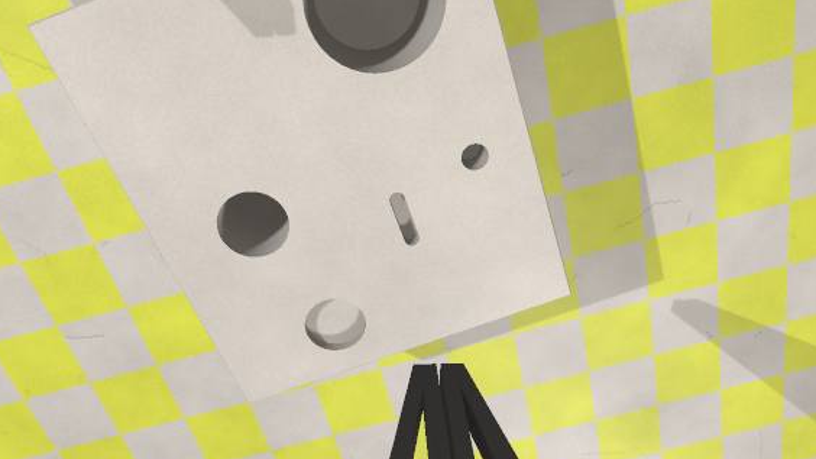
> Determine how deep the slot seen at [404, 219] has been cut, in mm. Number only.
4
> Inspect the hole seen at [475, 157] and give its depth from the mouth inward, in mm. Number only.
10
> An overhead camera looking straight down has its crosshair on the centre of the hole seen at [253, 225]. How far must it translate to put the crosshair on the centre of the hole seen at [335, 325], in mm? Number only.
37
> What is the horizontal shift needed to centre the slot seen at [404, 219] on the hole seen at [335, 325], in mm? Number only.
37
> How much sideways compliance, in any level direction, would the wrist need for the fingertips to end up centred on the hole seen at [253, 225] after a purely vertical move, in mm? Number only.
41
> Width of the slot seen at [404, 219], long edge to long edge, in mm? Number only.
4
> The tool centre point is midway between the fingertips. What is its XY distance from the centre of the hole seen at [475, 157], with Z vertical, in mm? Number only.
30
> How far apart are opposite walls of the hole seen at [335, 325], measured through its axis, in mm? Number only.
17
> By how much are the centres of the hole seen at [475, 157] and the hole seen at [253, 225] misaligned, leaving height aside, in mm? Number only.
59
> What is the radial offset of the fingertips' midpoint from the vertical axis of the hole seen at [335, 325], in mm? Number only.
31
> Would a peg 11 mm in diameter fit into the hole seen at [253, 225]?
yes
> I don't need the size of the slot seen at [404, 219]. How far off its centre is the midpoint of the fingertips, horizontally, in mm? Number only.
8
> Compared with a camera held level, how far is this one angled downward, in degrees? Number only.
65
